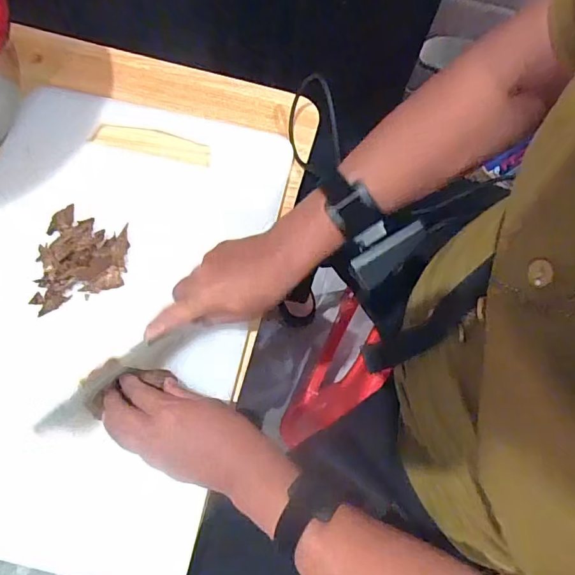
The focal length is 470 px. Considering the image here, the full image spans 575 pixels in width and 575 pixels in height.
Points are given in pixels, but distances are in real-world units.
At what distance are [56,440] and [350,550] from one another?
30.1 centimetres

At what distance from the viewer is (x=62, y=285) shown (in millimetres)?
476

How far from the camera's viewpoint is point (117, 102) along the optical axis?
21.79 inches

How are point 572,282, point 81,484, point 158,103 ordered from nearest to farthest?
point 572,282 < point 81,484 < point 158,103

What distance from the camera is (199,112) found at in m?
0.56

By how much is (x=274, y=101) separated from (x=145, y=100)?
0.515 ft

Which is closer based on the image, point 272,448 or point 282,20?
point 272,448

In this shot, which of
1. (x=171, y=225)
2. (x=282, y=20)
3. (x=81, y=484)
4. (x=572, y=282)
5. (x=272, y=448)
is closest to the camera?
(x=572, y=282)

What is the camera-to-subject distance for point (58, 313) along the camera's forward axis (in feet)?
1.56

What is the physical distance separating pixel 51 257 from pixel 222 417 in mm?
254

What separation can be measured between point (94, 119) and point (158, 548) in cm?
46.3

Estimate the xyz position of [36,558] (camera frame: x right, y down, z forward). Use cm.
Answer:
(-22.1, 23.8, 41.0)

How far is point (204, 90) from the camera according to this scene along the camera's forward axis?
573 millimetres

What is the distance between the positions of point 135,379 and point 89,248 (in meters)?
0.15

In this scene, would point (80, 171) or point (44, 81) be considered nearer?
point (80, 171)

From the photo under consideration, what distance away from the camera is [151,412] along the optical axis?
39.5 cm

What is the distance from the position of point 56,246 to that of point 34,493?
0.789 ft

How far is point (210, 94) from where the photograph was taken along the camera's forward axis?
57.0cm

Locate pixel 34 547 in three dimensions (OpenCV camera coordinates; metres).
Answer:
(-0.224, 0.231, 0.413)

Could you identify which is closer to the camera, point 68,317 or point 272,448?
point 272,448

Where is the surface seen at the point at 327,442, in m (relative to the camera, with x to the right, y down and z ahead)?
(0.037, 0.143, 0.428)

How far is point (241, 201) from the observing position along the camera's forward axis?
0.51 metres

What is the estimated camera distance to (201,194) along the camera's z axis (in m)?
0.52
